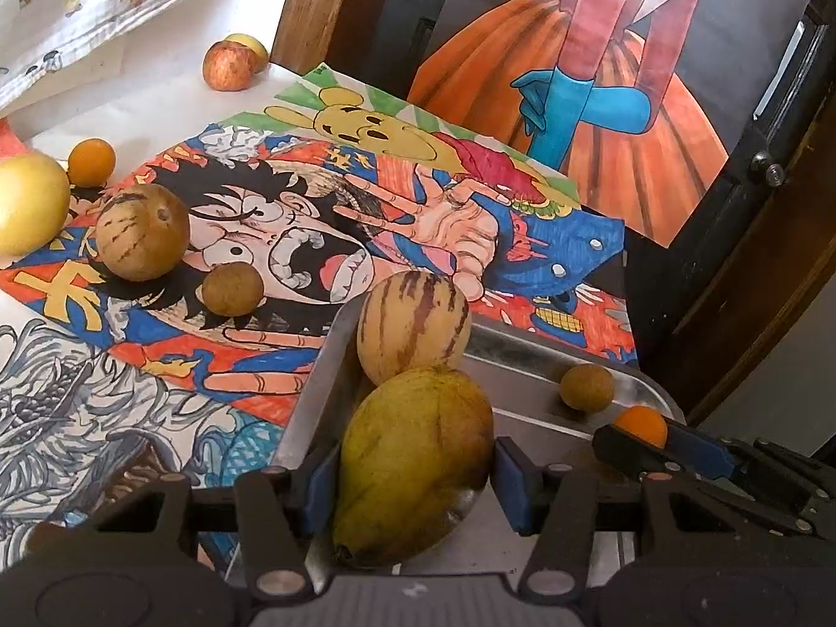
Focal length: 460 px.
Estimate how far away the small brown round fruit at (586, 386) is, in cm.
23.9
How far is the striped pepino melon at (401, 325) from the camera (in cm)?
19.0
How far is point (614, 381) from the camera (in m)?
0.224
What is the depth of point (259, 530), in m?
0.075
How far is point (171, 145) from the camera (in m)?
0.304
